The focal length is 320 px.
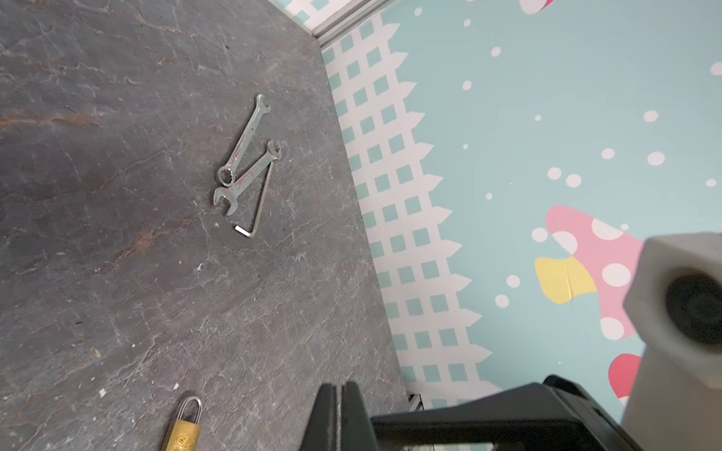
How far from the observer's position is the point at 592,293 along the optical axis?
52.3cm

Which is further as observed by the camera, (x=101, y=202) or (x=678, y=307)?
(x=101, y=202)

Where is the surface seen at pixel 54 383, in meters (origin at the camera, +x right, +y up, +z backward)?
(-0.191, -0.092, -0.187)

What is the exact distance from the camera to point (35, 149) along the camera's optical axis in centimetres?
20.3

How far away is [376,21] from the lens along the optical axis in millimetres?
661

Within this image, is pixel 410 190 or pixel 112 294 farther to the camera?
pixel 410 190

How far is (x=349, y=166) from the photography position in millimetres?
641

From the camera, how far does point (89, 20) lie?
0.26 meters

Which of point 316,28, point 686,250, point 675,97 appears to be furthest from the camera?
point 316,28

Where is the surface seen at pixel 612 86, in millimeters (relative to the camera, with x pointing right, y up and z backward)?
(369, 193, -504)

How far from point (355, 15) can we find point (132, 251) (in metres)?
0.62

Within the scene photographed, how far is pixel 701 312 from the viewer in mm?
104

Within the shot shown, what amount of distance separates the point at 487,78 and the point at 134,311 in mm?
601

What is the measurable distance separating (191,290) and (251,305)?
72mm

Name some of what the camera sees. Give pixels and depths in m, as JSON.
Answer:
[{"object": "brass padlock", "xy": [182, 435], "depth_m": 0.236}, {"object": "hex key", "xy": [259, 209], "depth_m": 0.380}]

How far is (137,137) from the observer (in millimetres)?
270

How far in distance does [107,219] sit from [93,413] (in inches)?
4.98

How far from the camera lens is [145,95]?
0.940 ft
